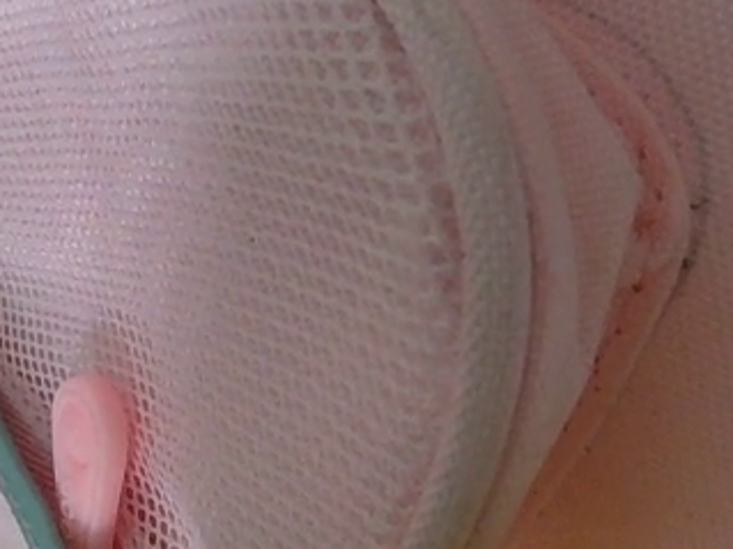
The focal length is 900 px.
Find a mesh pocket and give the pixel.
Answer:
(134, 159)

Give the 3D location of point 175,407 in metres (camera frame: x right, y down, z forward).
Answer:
(-0.021, 0.015, 0.098)

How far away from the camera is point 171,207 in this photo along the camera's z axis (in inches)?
3.68

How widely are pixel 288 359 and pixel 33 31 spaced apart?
51 millimetres

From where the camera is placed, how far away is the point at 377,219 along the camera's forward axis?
7.5 centimetres

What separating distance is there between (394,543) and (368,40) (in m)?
0.042

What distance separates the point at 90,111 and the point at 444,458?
0.057 meters

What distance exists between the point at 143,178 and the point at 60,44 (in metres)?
0.019

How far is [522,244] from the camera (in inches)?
2.76

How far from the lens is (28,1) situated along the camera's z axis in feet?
0.331

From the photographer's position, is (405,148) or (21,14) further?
(21,14)

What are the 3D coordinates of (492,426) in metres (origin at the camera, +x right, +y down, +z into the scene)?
(0.010, 0.012, 0.071)

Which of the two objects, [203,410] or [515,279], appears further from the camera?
[203,410]

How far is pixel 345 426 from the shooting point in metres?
0.080

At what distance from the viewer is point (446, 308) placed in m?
0.072

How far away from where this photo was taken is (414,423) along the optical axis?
2.93 inches

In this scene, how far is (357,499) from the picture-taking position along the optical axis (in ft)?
0.260
